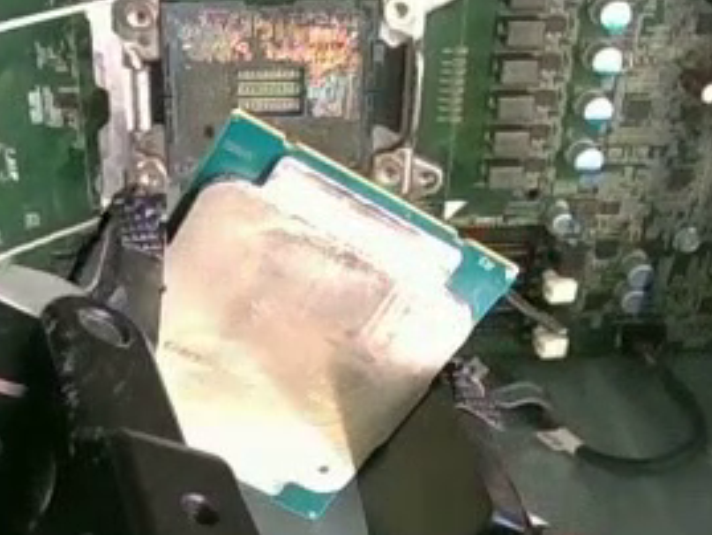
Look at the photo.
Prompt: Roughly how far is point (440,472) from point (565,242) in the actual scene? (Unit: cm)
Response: Roughly 19.8 centimetres in a straight line.

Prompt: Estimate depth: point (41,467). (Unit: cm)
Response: It's about 10.1 centimetres away.

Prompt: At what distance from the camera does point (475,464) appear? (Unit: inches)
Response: Around 5.3 inches.

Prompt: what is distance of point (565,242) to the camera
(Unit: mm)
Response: It's about 327 millimetres away.

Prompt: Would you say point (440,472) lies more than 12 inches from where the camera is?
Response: no

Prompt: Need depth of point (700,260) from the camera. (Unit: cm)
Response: I'd say 34.6 centimetres.

